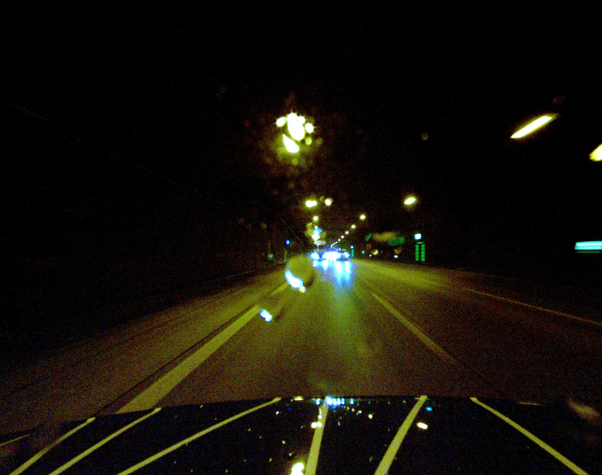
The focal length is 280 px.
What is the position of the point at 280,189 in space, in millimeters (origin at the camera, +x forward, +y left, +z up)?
(16042, 1102, 2628)

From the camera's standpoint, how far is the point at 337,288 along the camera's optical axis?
1231 cm

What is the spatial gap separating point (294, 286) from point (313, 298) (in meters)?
3.60

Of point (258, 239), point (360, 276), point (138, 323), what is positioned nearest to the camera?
point (138, 323)

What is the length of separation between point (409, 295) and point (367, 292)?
167cm

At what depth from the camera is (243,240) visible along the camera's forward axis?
65.4ft

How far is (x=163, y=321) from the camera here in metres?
7.50

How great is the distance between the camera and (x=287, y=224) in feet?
134

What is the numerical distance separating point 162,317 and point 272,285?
6862 millimetres

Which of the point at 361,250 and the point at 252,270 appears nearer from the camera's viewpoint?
the point at 252,270

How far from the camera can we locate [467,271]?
17833 mm

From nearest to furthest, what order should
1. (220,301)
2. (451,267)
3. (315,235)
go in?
(220,301), (451,267), (315,235)

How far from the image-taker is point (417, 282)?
13421 millimetres

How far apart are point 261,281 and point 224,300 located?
644 cm

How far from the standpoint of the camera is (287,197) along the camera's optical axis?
18314mm

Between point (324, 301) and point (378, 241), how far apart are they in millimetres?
44998

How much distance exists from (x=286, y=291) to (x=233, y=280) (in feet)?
17.4

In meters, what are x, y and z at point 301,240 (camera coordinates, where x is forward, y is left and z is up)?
(75.64, -0.15, -0.87)

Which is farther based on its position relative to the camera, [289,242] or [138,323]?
[289,242]

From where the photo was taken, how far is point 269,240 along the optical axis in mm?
29419

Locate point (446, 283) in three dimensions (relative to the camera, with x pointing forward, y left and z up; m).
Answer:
(12.48, -6.78, -2.13)

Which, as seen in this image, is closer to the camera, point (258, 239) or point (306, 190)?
point (306, 190)

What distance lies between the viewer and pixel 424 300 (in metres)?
8.73
